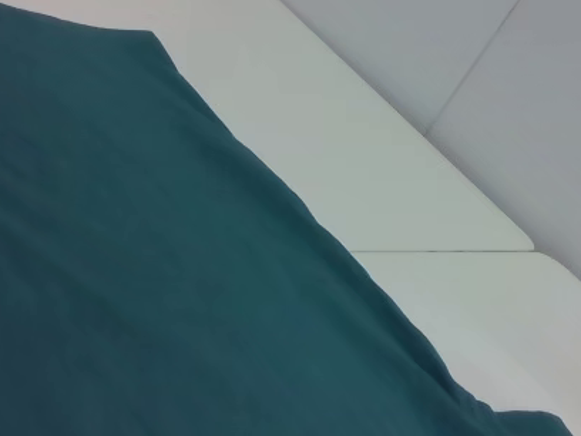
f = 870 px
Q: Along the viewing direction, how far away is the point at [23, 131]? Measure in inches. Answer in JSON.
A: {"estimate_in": 21.0}
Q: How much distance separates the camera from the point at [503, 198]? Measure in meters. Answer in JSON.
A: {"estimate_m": 0.954}
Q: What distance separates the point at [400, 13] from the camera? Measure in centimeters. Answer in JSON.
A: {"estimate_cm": 103.0}
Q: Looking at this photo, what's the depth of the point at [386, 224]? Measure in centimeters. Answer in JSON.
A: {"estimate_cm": 73.3}
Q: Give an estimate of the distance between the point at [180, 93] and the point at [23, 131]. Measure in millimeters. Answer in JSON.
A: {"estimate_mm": 192}
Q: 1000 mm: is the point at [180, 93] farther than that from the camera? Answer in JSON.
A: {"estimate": false}
